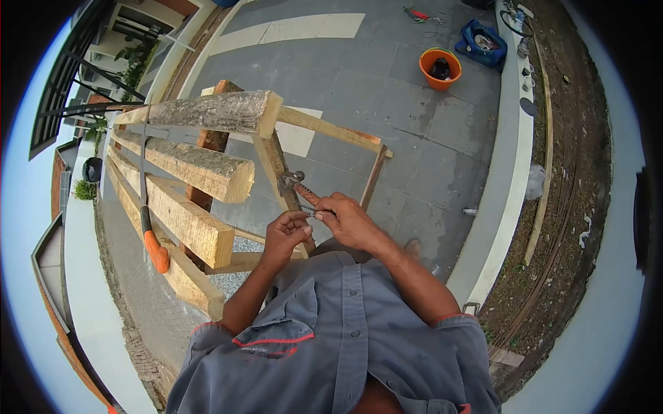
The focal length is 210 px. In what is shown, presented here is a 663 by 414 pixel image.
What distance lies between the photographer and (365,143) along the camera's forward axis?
877mm

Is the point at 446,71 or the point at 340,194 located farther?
the point at 446,71

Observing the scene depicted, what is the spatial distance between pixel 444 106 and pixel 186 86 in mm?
3168

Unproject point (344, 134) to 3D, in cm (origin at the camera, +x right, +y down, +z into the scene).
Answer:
(6.7, -30.1, 71.1)

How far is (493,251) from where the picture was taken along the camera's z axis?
0.739 meters

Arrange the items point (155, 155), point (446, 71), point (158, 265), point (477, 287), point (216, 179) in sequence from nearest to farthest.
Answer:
point (216, 179)
point (158, 265)
point (155, 155)
point (477, 287)
point (446, 71)

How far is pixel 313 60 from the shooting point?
1450 millimetres

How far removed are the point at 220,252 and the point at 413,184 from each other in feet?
4.184

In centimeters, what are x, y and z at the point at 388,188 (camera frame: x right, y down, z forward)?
(41.1, -20.6, 134.5)

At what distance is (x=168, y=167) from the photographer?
0.934 feet

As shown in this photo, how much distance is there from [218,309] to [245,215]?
5.298 feet

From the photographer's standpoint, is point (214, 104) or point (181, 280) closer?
point (214, 104)

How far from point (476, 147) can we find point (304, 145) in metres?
1.219

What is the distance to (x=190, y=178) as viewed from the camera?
0.253m

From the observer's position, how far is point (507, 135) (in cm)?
95.5

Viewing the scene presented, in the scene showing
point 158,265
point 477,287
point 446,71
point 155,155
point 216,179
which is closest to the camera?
point 216,179

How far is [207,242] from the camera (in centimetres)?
24.4

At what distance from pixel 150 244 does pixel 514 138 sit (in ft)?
5.993

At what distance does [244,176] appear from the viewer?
23.7 cm

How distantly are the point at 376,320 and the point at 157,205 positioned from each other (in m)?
0.426

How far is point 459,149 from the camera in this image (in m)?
1.123

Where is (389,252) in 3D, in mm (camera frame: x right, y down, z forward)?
(110, 56, 356)
